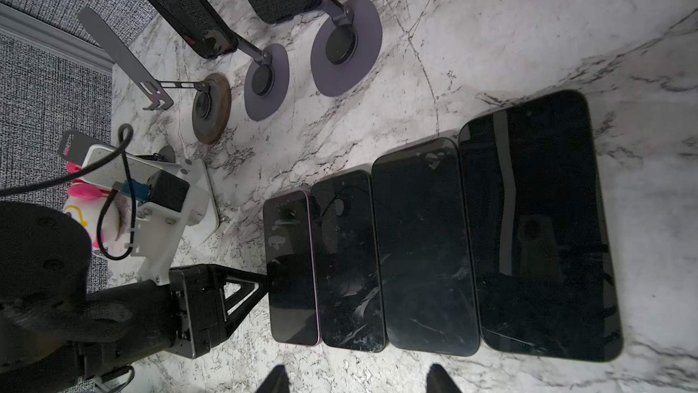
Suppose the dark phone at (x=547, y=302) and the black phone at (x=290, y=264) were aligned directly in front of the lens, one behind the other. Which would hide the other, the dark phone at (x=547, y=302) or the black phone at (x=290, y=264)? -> The dark phone.
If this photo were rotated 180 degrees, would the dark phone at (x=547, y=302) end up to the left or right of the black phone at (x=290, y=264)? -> Left.
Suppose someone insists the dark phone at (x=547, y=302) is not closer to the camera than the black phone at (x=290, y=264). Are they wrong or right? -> Wrong.
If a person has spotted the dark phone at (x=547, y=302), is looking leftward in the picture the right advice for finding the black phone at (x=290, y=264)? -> Yes.
